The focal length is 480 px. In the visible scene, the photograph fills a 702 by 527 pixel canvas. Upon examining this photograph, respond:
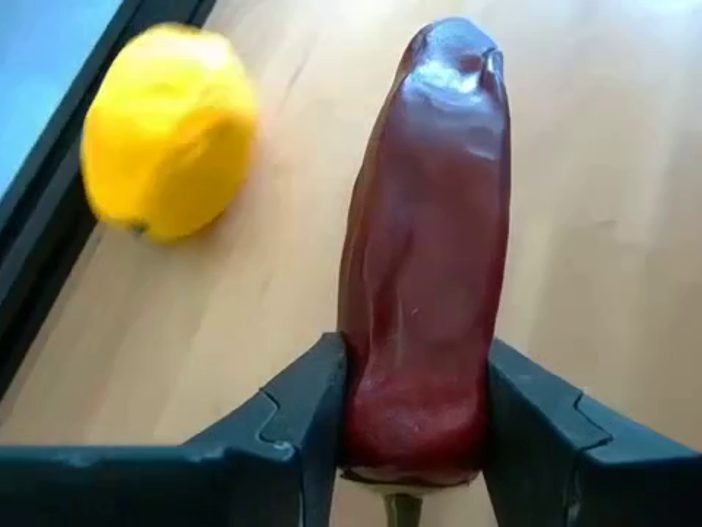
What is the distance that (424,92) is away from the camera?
0.10 meters

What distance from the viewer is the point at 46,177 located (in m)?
0.16

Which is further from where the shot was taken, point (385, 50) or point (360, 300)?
point (385, 50)

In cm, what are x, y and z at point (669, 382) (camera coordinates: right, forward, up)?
(10.0, 14.4, -3.8)

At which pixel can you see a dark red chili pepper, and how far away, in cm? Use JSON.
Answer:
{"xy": [424, 251], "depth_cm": 9.0}

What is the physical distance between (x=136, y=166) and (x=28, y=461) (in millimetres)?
114

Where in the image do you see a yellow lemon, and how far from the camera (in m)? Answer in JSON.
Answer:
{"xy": [170, 131], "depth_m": 0.135}

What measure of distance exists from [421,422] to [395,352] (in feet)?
0.04

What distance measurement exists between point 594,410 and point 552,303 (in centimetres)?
9.4

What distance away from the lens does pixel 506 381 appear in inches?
3.04

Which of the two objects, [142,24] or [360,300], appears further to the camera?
[142,24]

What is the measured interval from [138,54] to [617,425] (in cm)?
14.7

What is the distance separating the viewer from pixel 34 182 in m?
0.16

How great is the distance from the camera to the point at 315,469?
0.07 meters

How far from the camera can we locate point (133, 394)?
0.15m

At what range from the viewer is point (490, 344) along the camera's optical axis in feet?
0.29

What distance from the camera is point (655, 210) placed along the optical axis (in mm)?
162

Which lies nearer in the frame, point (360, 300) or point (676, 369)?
point (360, 300)

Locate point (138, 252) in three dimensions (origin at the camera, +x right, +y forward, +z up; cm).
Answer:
(-7.4, 16.8, 0.4)
